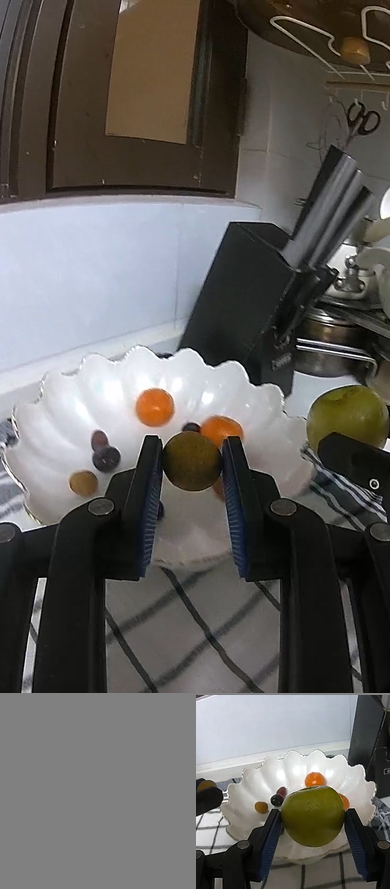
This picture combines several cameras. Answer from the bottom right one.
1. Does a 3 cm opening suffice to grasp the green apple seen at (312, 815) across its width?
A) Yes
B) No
B
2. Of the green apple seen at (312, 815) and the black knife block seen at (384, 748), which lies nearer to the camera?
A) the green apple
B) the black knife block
A
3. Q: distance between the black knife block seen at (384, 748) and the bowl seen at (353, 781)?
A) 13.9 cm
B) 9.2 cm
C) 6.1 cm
B
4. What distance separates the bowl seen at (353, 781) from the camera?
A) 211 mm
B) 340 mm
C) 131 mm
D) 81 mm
B
